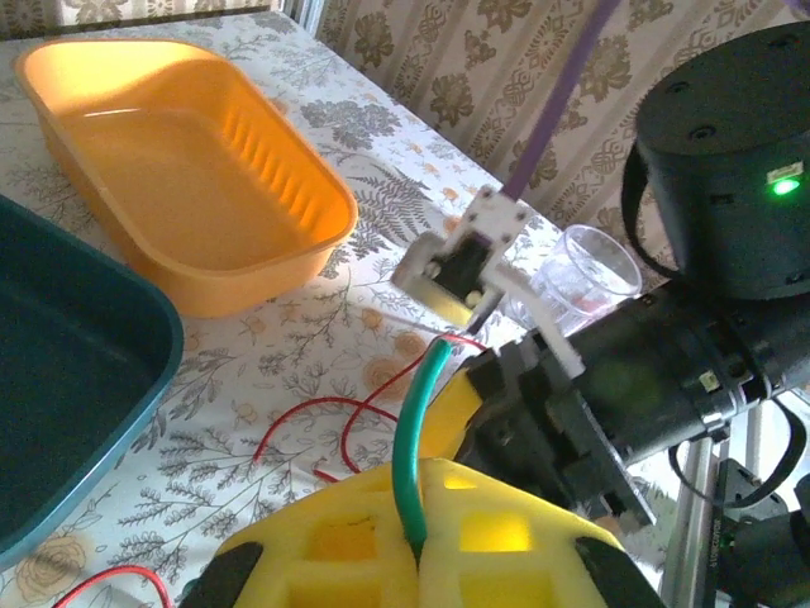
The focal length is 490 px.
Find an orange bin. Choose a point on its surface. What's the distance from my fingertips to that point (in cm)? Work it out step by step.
Where the fingertips would meet: at (418, 485), depth ~ 9.4 cm
Orange bin: at (218, 203), depth ~ 41.0 cm
Ahead = object depth - fingertip depth = 41.0 - 9.4 = 31.6 cm
Right of the fingertips ~ -16.1 cm
Down from the fingertips ~ -11.9 cm
Distance = sqrt(ahead**2 + right**2 + down**2) = sqrt(31.6**2 + (-16.1)**2 + (-11.9)**2) = 37.4 cm
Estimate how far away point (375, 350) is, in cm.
38.9
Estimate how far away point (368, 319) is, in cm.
40.4
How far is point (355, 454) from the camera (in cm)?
33.1
